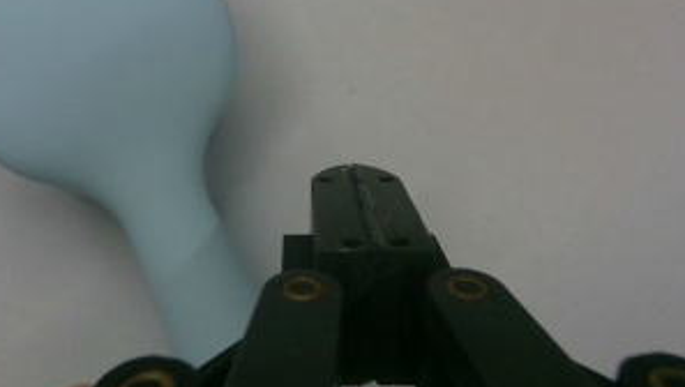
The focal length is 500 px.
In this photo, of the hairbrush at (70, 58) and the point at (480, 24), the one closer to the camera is the hairbrush at (70, 58).
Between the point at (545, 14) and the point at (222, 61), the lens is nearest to the point at (222, 61).
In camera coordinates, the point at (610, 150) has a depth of 0.163 m.
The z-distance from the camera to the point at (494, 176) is 0.155 m.
